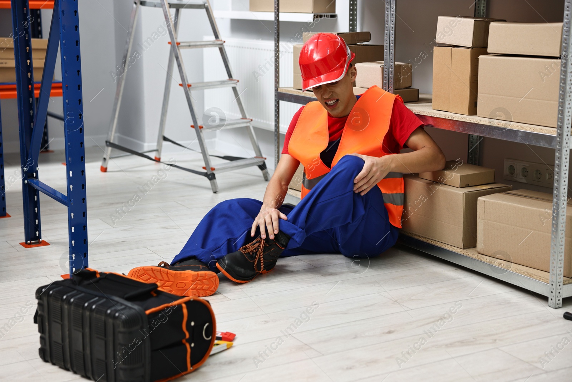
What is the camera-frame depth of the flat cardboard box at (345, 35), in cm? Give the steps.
Edges: (302, 38), (370, 37)
Real size parallel to the image plane ≈ 34.0 cm
Size in the image = sqrt((370 - 302)^2 + (38 - 37)^2) = 68 px
Focal length ≈ 610 px
Distance from the camera = focal length * real size / size in the image = 610 * 34.0 / 68 = 305.0 cm
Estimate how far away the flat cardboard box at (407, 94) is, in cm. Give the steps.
Edges: (393, 93), (418, 91)
Real size parallel to the image plane ≈ 11.5 cm
Size in the image = sqrt((418 - 393)^2 + (93 - 91)^2) = 25 px
Distance from the camera = focal length * real size / size in the image = 610 * 11.5 / 25 = 280.6 cm
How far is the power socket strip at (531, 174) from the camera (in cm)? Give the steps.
Edges: (503, 168), (553, 177)
Real size parallel to the image plane ≈ 21.5 cm
Size in the image = sqrt((553 - 503)^2 + (177 - 168)^2) = 51 px
Distance from the camera = focal length * real size / size in the image = 610 * 21.5 / 51 = 257.2 cm
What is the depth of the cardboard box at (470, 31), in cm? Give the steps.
Edges: (439, 16), (504, 21)
Real size parallel to the image plane ≈ 24.2 cm
Size in the image = sqrt((504 - 439)^2 + (21 - 16)^2) = 65 px
Distance from the camera = focal length * real size / size in the image = 610 * 24.2 / 65 = 227.1 cm
